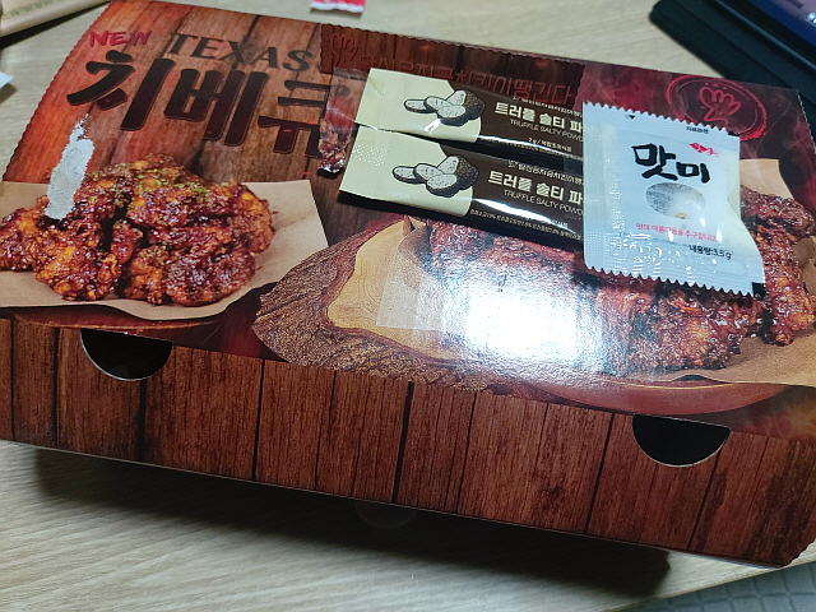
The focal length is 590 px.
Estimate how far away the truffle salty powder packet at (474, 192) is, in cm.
18.1
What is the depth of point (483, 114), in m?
0.191
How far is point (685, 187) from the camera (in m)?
0.173
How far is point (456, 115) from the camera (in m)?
0.191
